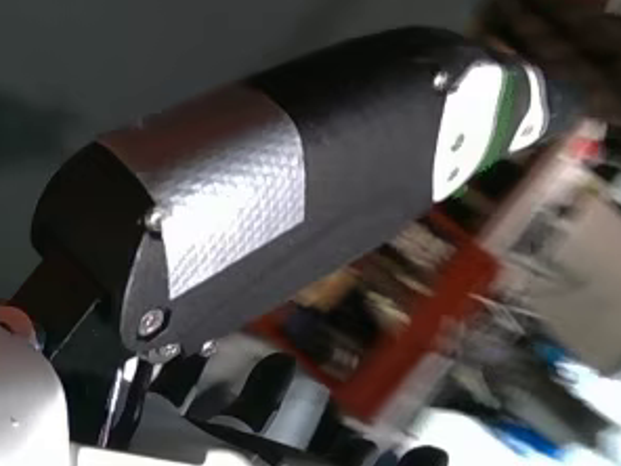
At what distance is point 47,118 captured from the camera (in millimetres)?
268

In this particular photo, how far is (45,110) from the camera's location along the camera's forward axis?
0.265 meters

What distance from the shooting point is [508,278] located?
6.655 ft

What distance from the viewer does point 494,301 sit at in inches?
72.58

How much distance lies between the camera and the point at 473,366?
1876 mm

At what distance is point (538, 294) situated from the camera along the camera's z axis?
6.912ft

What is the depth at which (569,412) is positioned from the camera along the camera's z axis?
2.086 meters

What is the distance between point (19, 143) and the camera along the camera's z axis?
26.5cm

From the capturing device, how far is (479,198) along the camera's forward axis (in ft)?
6.850
